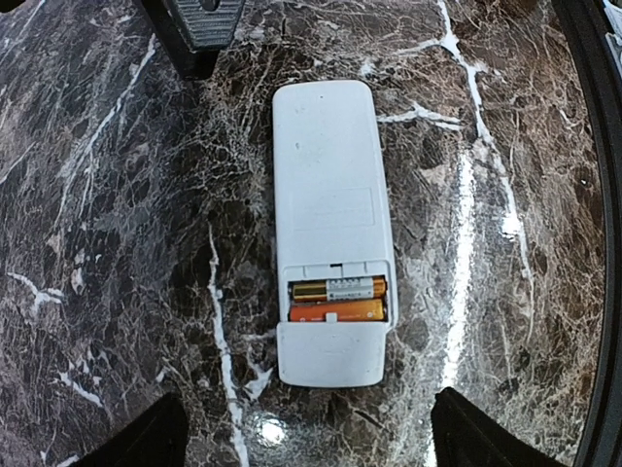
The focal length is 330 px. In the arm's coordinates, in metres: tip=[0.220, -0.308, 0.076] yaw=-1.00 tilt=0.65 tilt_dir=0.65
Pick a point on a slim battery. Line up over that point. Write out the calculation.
Slim battery: pixel (363, 310)
Where the gripper would land: (317, 378)
Offset right in the picture ≈ 0.022 m
Offset up in the picture ≈ 0.030 m
Picture right, in the arm's axes = (cos(yaw), sin(yaw)) = (cos(-1.00), sin(-1.00)) = (0.540, -0.841)
Picture up, in the arm's axes = (-sin(yaw), cos(yaw)) = (0.841, 0.540)
Move = offset right · picture right + offset up · picture up = 0.022 · (0.540, -0.841) + 0.030 · (0.841, 0.540) = (0.037, -0.002) m
Goal = tip + move = (0.220, -0.308) + (0.037, -0.002) = (0.257, -0.310) m
Length of the move = √(0.037² + (-0.002)²) = 0.037 m
Lined up before the move (within 0.02 m)? 0.037 ≥ 0.02, so no
